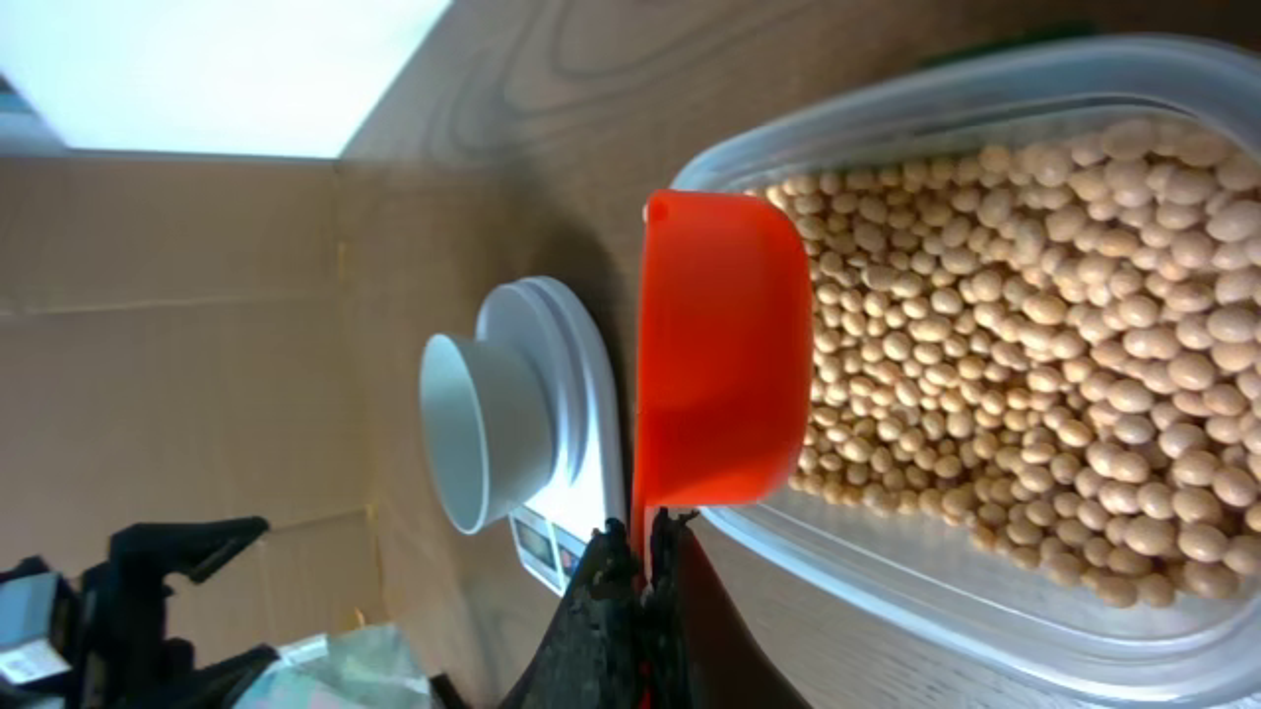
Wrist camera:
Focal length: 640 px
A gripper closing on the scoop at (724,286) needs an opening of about 30 millimeters.
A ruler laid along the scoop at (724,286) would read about 55 millimeters.
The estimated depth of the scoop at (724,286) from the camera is 107 millimeters.
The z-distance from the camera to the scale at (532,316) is 374 millimeters.
